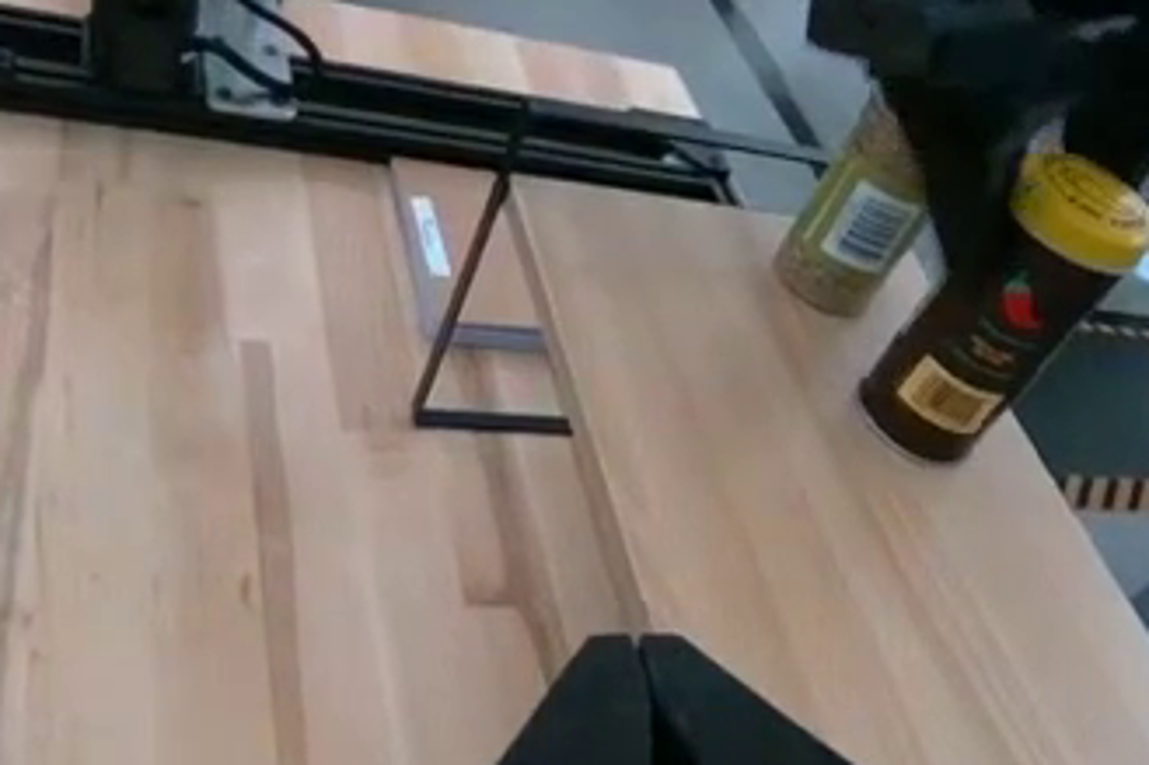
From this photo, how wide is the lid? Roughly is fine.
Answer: 5 centimetres
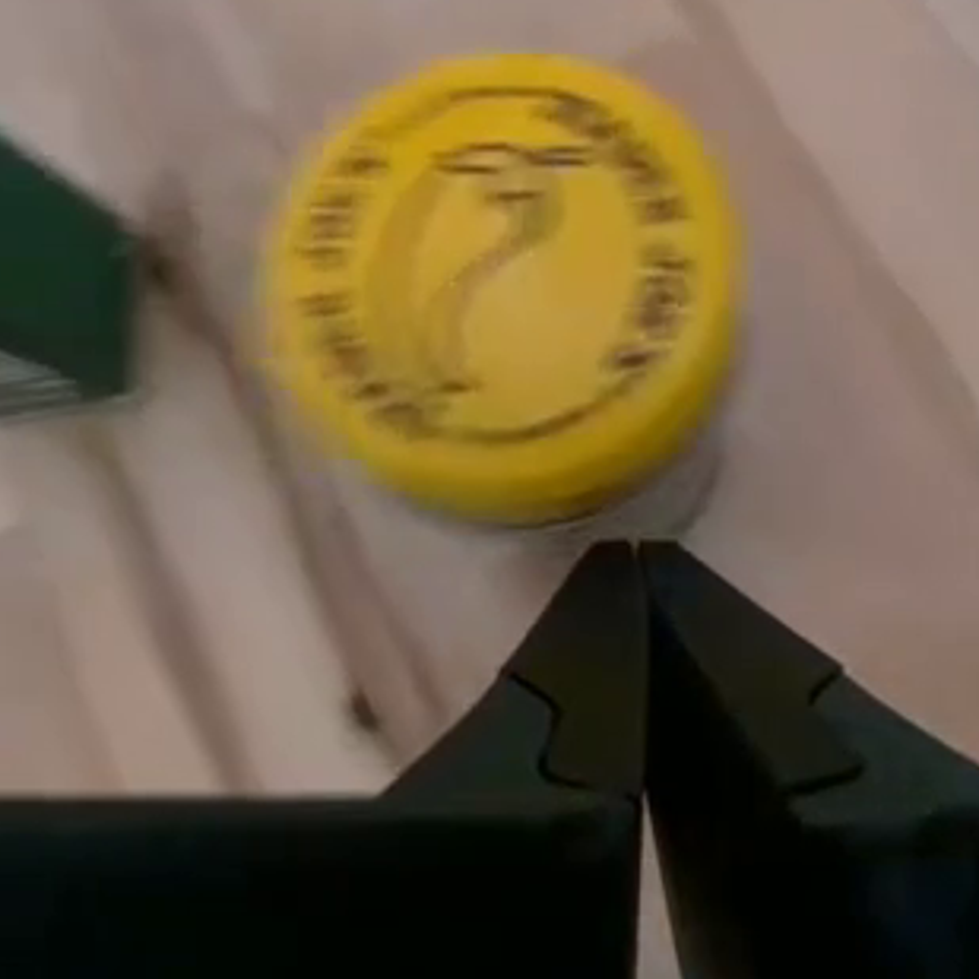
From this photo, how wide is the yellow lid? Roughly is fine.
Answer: 5 centimetres
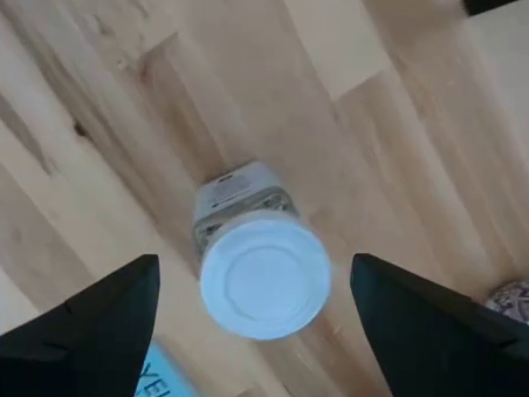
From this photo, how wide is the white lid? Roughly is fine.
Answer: 4 centimetres
